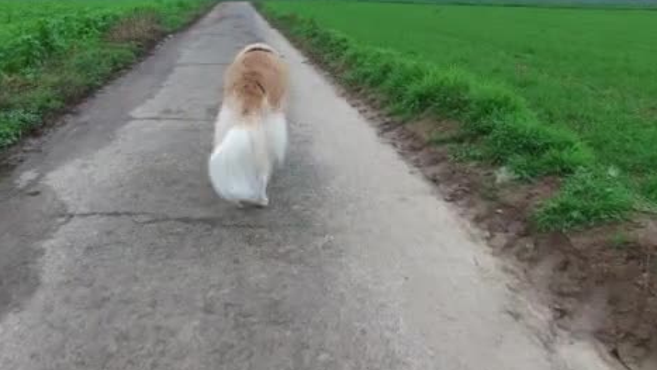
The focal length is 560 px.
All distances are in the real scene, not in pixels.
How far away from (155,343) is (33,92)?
5890mm

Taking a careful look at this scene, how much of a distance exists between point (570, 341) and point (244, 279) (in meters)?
1.86

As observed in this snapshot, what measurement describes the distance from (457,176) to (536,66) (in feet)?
27.9

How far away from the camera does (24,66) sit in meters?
9.03

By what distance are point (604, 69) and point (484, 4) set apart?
1896 inches

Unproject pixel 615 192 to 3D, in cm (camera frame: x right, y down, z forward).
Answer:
(211, 5, 431)

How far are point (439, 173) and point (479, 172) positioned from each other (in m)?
0.37

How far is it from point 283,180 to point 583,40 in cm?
1944

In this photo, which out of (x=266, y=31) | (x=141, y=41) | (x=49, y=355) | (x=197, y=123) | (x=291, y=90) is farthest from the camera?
(x=266, y=31)

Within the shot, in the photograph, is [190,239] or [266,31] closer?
[190,239]

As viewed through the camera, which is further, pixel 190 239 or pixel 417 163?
pixel 417 163

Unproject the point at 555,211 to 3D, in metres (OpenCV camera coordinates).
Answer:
(1.67, 0.20, 4.28)

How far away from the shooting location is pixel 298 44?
56.1 ft

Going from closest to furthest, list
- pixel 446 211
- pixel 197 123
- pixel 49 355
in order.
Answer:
pixel 49 355 < pixel 446 211 < pixel 197 123

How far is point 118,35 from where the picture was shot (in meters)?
14.3

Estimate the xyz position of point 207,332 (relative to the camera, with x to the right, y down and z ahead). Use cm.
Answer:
(-63, 77, 288)

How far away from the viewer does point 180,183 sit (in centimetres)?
495

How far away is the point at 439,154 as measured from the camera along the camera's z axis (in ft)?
19.9

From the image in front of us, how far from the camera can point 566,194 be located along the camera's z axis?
4.42 m

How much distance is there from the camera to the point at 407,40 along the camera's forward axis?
17732 millimetres

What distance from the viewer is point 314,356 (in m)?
2.76

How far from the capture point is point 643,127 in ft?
22.3

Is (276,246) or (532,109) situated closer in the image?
(276,246)
